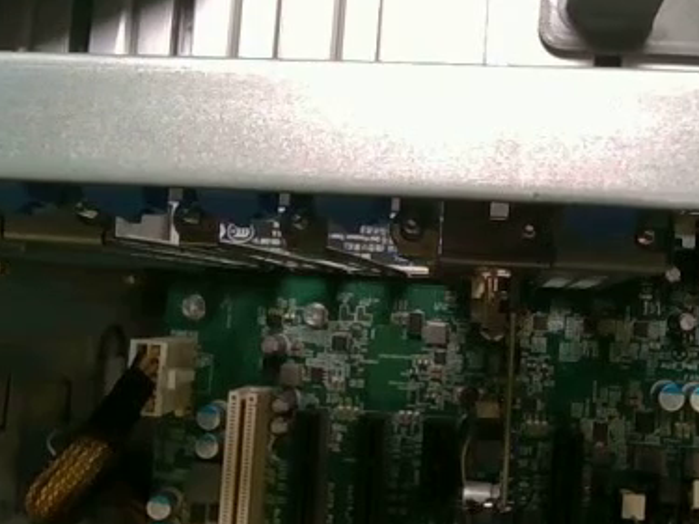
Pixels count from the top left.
(1) From this vantage point, how far off is the large green motherboard at 409,414?
Solution: 23.6 cm
(2) Looking at this photo, what's the depth of the point at 629,58?
Solution: 24.1 cm
(3) What distance is the point at 56,101 from the camera at?
Solution: 9.8 cm
(4) How far away does the point at 396,433 sit from the point where this was shot?
Solution: 23.6 cm
